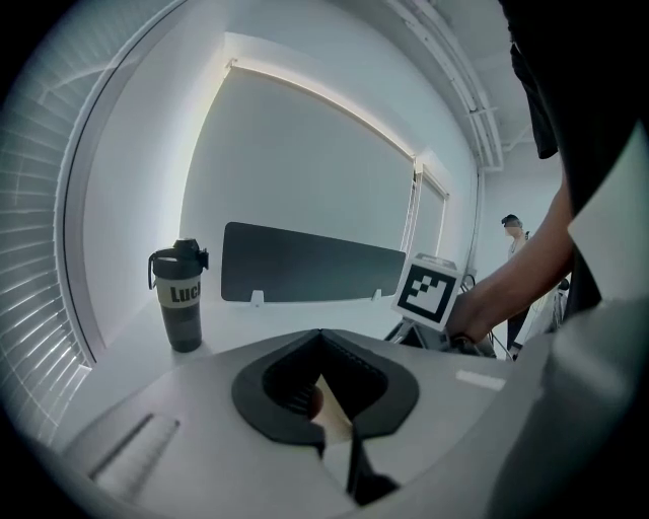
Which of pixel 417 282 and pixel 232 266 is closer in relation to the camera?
pixel 417 282

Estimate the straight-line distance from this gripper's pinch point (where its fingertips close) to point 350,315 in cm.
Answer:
44.8

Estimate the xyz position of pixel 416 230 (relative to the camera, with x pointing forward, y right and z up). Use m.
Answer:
(1.172, 0.787, 0.228)

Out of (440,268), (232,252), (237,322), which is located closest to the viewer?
(440,268)

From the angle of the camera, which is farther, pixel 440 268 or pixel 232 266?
pixel 232 266

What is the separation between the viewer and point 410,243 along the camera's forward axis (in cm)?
115.7

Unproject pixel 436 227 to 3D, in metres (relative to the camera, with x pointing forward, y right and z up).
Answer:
(1.392, 1.198, 0.317)

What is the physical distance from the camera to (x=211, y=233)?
0.500 meters

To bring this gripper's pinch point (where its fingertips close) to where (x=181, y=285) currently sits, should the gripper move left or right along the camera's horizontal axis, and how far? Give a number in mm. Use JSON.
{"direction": "left", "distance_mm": 241}

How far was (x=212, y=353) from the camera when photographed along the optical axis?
240 mm

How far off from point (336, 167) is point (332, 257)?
18.41 inches

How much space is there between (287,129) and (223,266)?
0.615 metres

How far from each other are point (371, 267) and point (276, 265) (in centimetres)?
40.3

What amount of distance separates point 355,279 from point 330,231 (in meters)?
0.269

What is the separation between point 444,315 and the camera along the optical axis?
0.127 m

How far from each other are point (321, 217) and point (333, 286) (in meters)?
0.331

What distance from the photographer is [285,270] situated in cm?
47.9

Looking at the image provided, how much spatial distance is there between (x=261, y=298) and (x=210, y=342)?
207mm

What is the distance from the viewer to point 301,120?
557mm

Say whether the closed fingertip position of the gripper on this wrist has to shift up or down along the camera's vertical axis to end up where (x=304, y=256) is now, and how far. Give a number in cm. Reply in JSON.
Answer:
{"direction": "up", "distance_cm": 5.5}

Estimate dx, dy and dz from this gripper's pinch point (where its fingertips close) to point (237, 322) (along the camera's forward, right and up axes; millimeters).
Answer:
(245, -232, -119)

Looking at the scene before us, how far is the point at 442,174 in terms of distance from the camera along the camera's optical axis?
1.110 m

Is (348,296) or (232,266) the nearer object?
(232,266)

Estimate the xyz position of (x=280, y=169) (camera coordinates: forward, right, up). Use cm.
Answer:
(57.3, -17.7, 36.4)

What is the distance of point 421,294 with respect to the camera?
14.6 cm

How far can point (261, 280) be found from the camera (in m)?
0.450

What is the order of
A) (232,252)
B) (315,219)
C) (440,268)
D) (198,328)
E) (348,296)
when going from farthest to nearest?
(315,219) > (348,296) > (232,252) > (198,328) > (440,268)
